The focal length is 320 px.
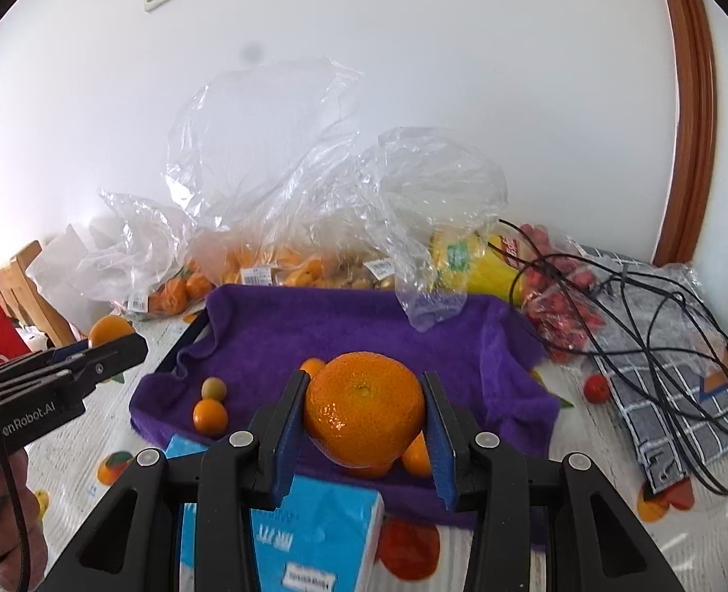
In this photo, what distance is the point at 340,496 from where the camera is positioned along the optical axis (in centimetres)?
15.1

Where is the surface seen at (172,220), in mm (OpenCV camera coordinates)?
(-203, -81, 287)

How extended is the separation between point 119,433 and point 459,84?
0.56 m

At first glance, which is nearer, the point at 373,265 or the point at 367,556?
the point at 367,556

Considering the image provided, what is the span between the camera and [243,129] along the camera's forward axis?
0.25m

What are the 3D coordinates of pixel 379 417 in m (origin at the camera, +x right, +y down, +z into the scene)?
(0.004, 0.035, 0.088)

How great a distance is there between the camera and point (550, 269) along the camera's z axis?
0.30 meters

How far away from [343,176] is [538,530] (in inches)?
12.36

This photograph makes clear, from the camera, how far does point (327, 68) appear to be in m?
0.25

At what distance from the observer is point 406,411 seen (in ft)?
0.30

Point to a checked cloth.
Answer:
[641, 417]

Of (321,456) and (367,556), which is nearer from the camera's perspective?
(367,556)

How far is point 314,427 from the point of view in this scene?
0.09 meters

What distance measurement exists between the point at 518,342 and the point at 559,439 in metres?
0.10

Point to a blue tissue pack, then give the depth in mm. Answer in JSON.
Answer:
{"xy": [306, 551], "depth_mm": 122}

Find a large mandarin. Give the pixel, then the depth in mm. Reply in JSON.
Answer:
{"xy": [363, 414], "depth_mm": 88}

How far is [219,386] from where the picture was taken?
10.59 inches

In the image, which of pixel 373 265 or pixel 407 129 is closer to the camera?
pixel 407 129

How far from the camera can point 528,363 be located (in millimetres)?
269

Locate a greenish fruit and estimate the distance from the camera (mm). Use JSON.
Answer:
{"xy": [214, 389], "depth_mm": 263}

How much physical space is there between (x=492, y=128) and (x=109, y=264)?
1.734ft
